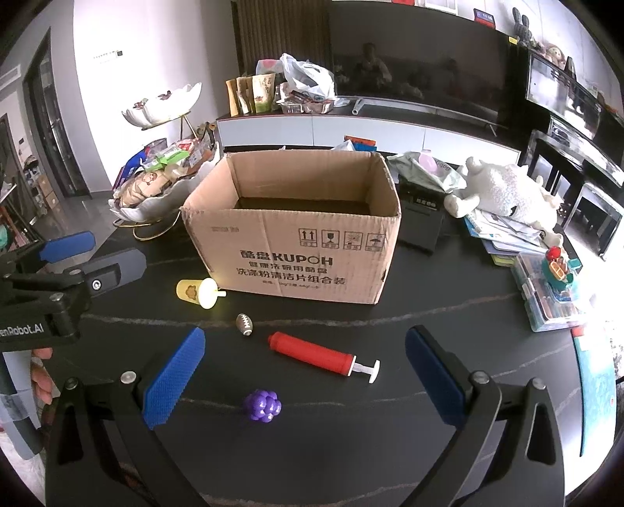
> Which is closer to where the photo was taken from, the table near x=351, y=448 or pixel x=116, y=345?
That's the table near x=351, y=448.
> Which is closer to where the photo was taken from, pixel x=457, y=365 or pixel x=376, y=351?
That's pixel x=457, y=365.
> Which is closer to where the photo was taken from, pixel x=453, y=175 or pixel x=204, y=199?
That's pixel x=204, y=199.
> Which is closer to where the photo was taken from, the red pump near x=312, y=352 or pixel x=370, y=101?
That's the red pump near x=312, y=352.
> Which is closer to where the photo was taken from, pixel x=220, y=72 or the football near x=244, y=324?
That's the football near x=244, y=324.
> How far off is the table near x=351, y=448 from the football near x=244, y=324 in millimeters? A rough figure will do.
About 196 millimetres, straight-line.
